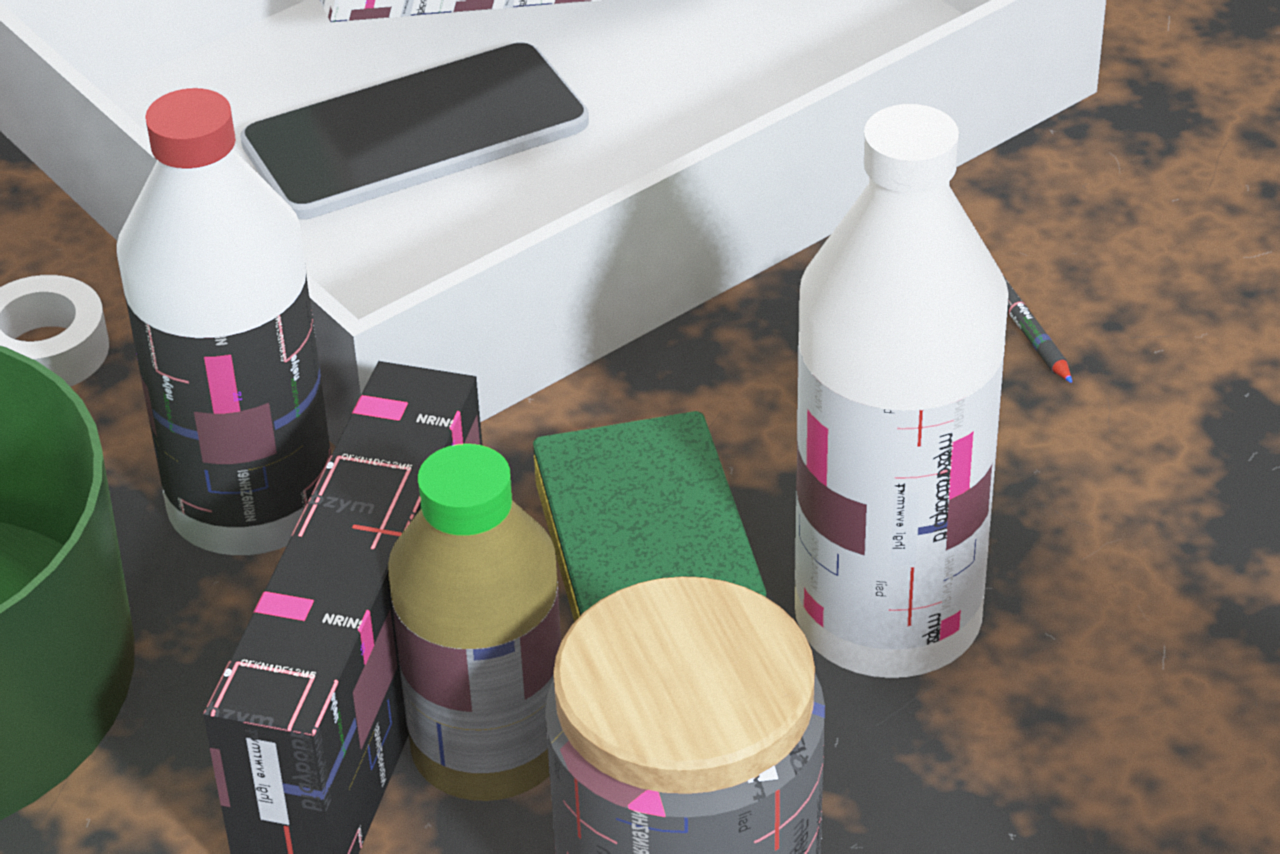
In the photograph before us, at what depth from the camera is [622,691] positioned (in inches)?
34.99

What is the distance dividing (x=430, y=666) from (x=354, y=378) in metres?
0.168

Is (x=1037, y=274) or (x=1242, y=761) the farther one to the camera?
(x=1037, y=274)

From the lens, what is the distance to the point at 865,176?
4.018 ft

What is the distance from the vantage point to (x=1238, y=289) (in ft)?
3.927

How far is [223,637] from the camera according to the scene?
1.065 meters

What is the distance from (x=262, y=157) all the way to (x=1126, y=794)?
0.495 meters

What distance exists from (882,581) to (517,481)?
179 millimetres

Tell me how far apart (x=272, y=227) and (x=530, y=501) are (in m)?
0.164

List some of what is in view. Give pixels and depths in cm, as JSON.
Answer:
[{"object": "box", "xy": [333, 633], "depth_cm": 94.6}, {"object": "phone", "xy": [413, 129], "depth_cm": 127.6}]

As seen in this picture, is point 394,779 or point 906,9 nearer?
point 394,779

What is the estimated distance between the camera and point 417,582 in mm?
945

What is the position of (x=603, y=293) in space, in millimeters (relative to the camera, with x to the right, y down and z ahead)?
(-15, -54, 1155)

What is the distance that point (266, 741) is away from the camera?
36.35 inches

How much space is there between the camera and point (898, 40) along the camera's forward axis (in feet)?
4.365

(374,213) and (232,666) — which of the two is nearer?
(232,666)

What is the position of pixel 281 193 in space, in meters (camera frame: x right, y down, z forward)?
(-0.156, -0.102, 1.244)

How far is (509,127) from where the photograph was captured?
1275 millimetres
